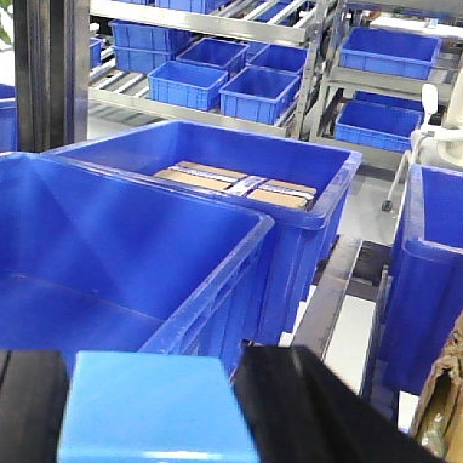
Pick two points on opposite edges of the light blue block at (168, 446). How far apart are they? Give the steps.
Physical size ≈ 2.8 cm
Opposite edges: (58, 446), (253, 446)
Size in the image = 253 - 58 = 195 px
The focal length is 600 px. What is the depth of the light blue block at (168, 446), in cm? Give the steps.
Distance = focal length × physical size / size in the image = 600 × 2.8 / 195 = 8.6 cm
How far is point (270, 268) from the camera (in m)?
0.653
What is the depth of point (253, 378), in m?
0.104
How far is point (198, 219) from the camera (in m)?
0.636
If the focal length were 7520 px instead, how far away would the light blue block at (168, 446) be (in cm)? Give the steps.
Distance = focal length × physical size / size in the image = 7520 × 2.8 / 195 = 108.0 cm
